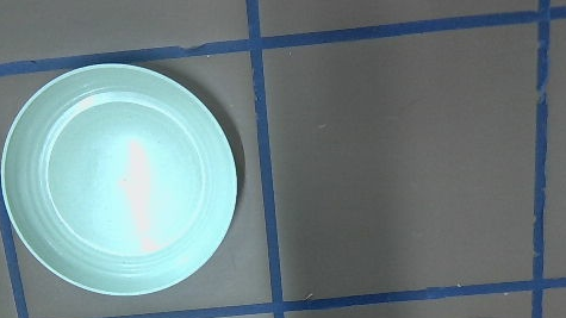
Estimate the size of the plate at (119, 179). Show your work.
True size ≈ 19.7 cm
Edges: (1, 179), (236, 179)
Size in the image = 236 - 1 = 235 px
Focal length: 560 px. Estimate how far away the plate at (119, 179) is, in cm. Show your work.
Distance = focal length · true size / size in the image = 560 · 19.7 / 235 = 46.9 cm
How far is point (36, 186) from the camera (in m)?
0.48
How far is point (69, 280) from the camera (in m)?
0.49
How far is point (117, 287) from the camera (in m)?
0.49
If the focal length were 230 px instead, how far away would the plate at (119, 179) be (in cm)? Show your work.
Distance = focal length · true size / size in the image = 230 · 19.7 / 235 = 19.3 cm
